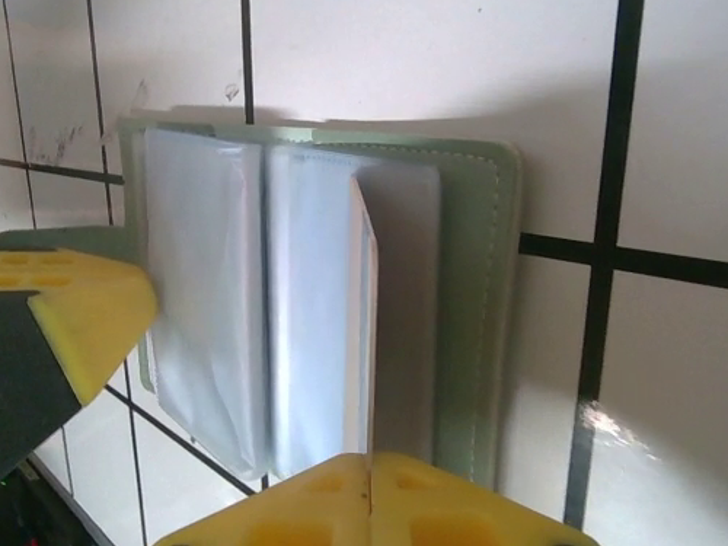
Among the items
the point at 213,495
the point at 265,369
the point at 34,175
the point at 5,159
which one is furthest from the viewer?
the point at 5,159

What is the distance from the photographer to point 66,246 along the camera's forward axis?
21.4 cm

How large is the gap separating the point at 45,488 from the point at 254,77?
34.7cm

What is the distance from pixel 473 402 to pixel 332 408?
0.042 metres

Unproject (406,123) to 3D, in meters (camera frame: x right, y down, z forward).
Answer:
(0.009, -0.031, 0.120)

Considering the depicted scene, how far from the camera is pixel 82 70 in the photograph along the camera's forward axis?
22.7 centimetres

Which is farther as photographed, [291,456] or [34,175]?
[34,175]

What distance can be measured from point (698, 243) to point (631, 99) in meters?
0.024

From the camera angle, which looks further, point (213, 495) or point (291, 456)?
point (213, 495)

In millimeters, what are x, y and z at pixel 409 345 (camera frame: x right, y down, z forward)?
(9, 15, 115)

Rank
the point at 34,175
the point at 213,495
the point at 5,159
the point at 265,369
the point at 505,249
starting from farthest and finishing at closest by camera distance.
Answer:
1. the point at 5,159
2. the point at 34,175
3. the point at 213,495
4. the point at 265,369
5. the point at 505,249

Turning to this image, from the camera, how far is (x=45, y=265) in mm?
179

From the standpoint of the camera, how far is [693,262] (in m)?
0.087

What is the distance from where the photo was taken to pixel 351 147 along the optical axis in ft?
0.425

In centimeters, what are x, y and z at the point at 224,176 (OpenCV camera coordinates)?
(-3.7, -2.5, 15.1)

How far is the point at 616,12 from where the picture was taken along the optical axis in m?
0.088

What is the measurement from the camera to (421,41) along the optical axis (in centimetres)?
11.4

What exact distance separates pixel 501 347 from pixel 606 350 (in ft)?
0.063

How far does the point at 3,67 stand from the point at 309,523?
12.48 inches

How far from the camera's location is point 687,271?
0.289ft

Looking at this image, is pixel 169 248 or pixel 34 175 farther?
pixel 34 175

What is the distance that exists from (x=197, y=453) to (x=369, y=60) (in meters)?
0.160

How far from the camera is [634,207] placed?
0.301 ft
